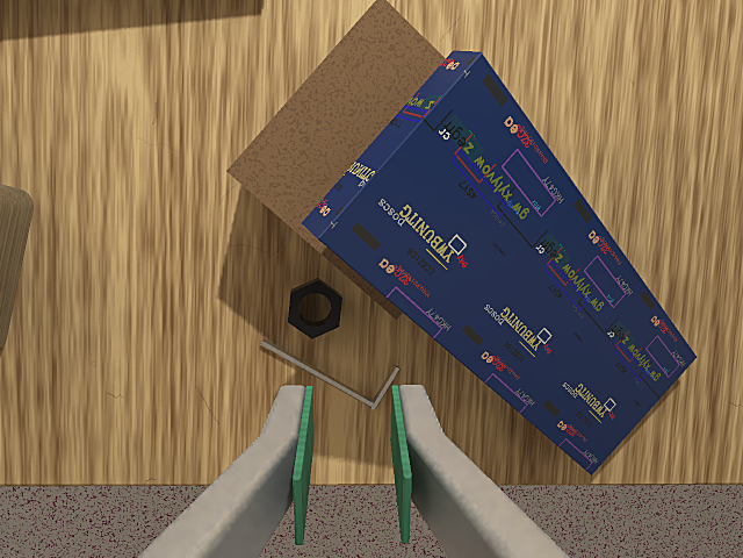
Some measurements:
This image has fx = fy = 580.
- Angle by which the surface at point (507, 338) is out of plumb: 67°
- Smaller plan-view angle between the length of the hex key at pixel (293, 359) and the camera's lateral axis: 32°
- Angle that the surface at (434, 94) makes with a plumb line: 24°
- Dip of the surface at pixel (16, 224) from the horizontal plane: 90°
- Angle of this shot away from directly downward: 9°
